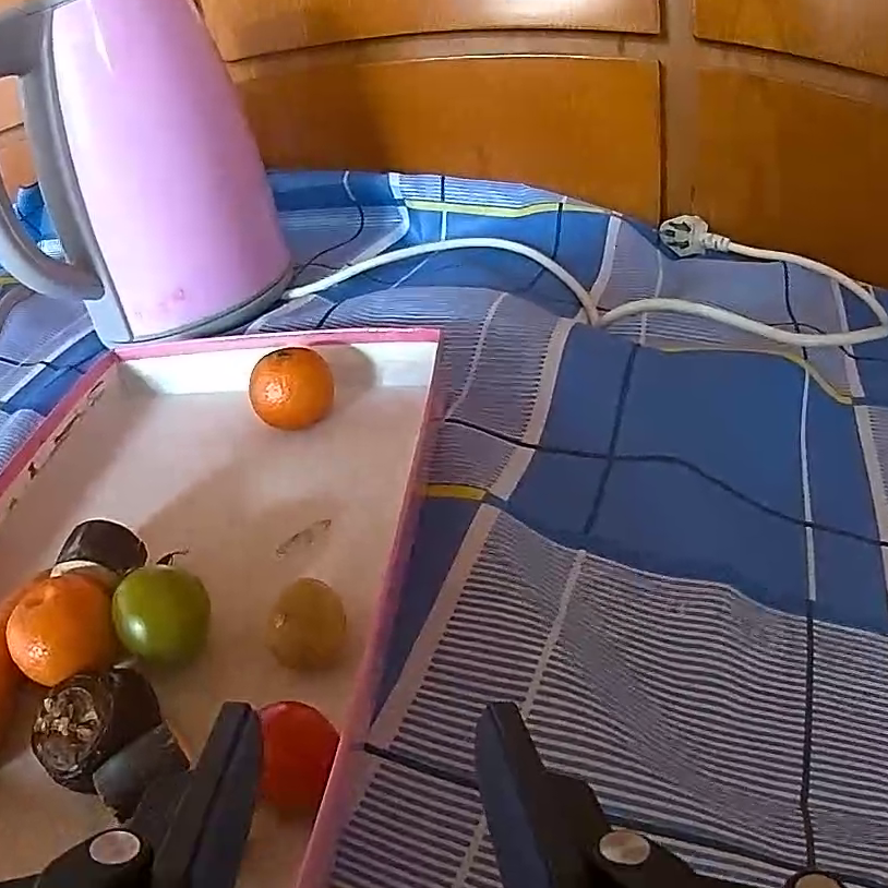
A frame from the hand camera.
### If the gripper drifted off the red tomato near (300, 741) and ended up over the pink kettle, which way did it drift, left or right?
left

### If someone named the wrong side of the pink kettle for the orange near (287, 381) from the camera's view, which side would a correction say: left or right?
right

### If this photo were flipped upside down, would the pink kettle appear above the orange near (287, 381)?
no

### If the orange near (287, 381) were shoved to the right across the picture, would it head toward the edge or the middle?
the middle

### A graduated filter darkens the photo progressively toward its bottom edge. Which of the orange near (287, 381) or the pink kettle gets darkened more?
the orange

